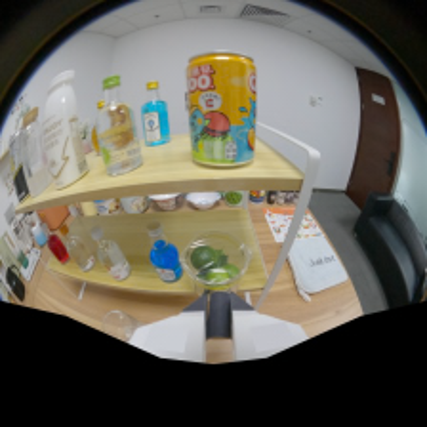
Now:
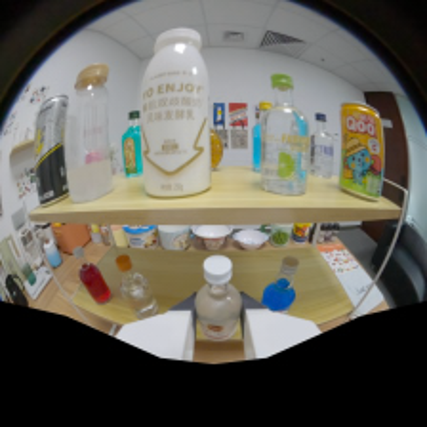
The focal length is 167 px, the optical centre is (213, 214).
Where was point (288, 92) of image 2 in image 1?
[113, 90]
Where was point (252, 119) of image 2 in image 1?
hidden
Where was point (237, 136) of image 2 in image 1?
hidden
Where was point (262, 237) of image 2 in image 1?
[214, 197]
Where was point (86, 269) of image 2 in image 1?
[50, 238]
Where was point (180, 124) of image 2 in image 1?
[54, 149]
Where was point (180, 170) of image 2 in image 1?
[59, 174]
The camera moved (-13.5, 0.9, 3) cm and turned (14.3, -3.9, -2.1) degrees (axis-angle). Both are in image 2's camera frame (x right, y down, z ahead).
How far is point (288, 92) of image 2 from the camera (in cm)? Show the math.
In image 1: (113, 90)
Lens distortion: too large to triangulate
Depth by eye ~ 9.2 cm
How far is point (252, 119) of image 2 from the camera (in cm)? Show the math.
In image 1: hidden, so can't triangulate
Depth by eye ~ 163.7 cm
